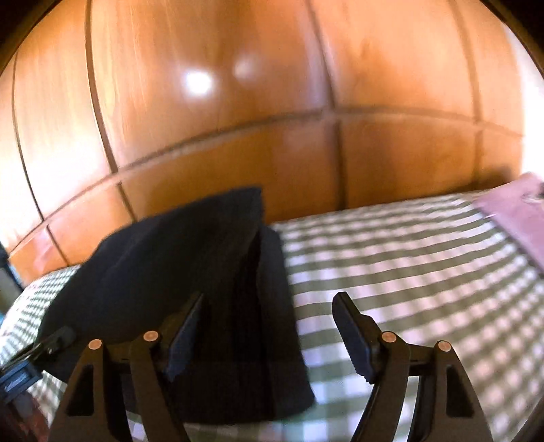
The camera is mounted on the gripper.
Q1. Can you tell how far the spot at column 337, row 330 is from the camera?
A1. The camera sees the spot at column 337, row 330 at a depth of 15.0 cm.

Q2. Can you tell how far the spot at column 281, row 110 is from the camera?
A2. The camera sees the spot at column 281, row 110 at a depth of 27.2 cm.

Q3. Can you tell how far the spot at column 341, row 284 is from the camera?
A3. The camera sees the spot at column 341, row 284 at a depth of 19.1 cm.

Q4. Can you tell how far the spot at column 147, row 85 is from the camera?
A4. The camera sees the spot at column 147, row 85 at a depth of 23.1 cm.

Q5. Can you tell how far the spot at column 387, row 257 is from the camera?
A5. The camera sees the spot at column 387, row 257 at a depth of 20.4 cm.

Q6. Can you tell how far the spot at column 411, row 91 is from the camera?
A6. The camera sees the spot at column 411, row 91 at a depth of 23.6 cm.

